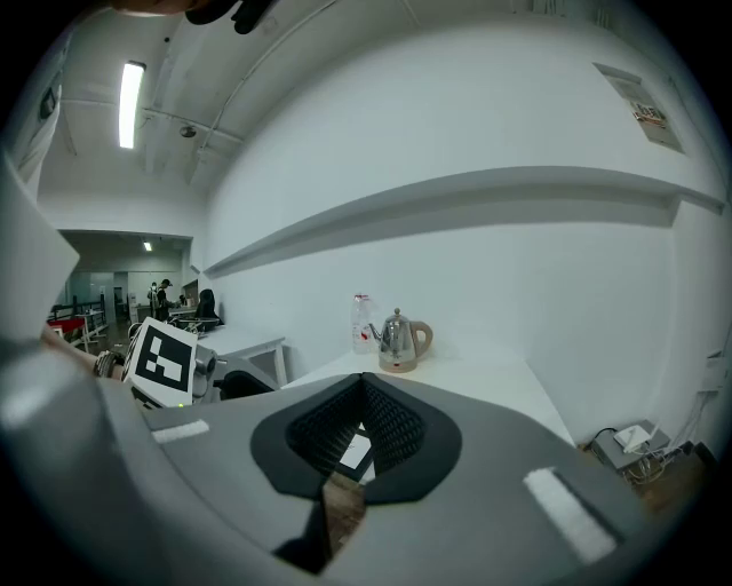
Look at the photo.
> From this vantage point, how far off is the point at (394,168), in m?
0.645 metres
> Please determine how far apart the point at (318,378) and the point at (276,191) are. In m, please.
1.269 metres
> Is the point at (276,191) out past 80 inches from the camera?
no
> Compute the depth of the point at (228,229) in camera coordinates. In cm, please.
163.3 centimetres
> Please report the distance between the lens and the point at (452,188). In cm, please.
62.2 centimetres
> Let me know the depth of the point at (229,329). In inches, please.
56.7 inches
